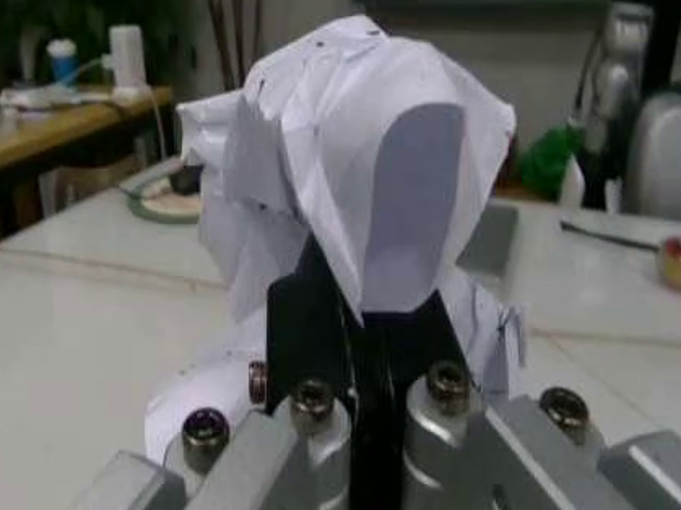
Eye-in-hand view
Query: Could you tell me how far apart the spot at pixel (x=615, y=426) and the spot at pixel (x=21, y=33) really are? Report lengths in centimeters.
Result: 282.5 centimetres
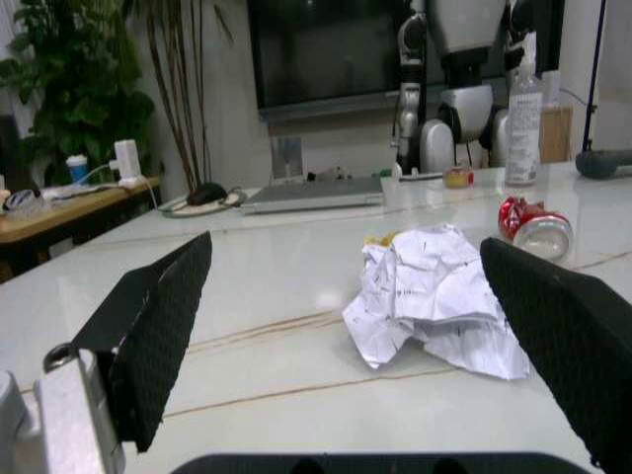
Query: Could you tell me how far apart the spot at pixel (x=265, y=59) and the crushed red can at pixel (x=527, y=225) really are? Report lengths in centimeters.
Result: 220.6 centimetres
